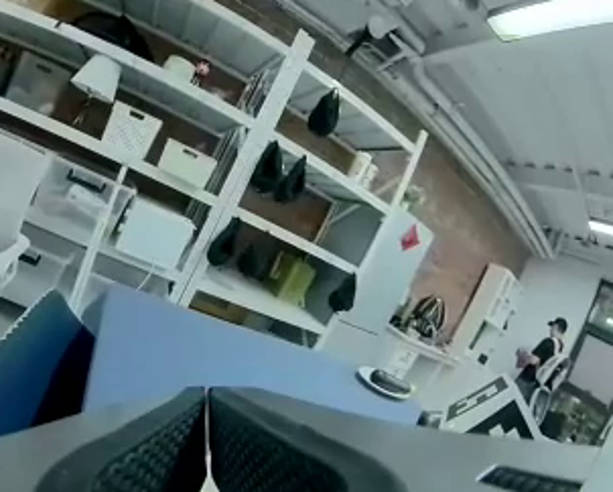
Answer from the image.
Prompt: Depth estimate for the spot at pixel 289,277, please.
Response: ~200.8 cm

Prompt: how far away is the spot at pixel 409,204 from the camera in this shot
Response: ~248.4 cm

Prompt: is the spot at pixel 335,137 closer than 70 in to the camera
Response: No

